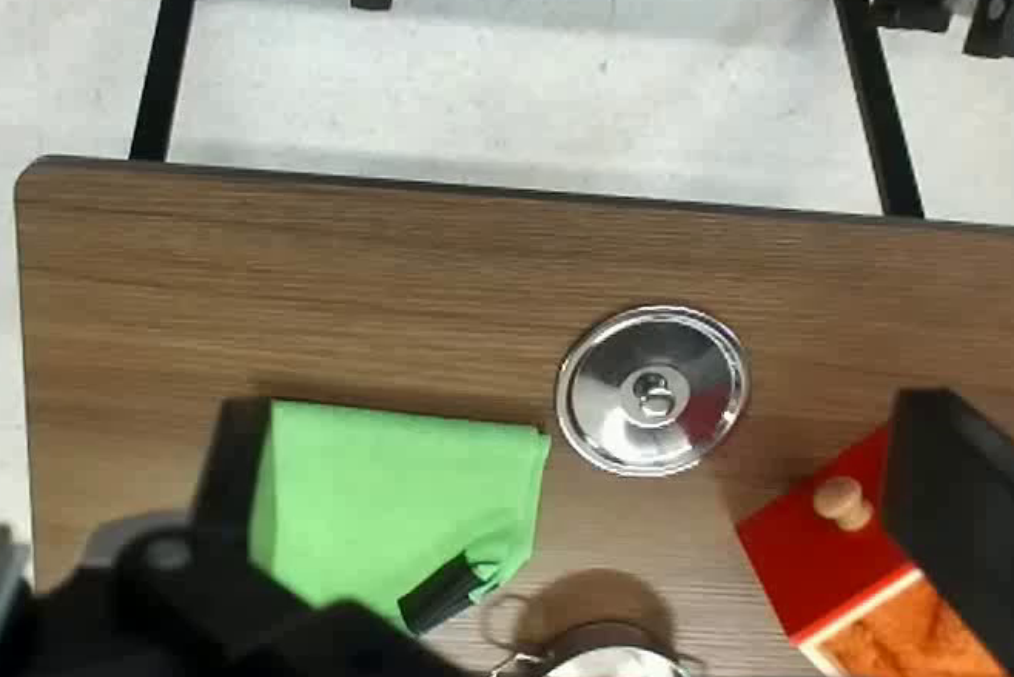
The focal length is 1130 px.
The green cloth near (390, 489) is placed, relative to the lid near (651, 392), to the left in this shot.
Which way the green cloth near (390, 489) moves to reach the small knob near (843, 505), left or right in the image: right.
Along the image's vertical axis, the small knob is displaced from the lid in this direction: down.
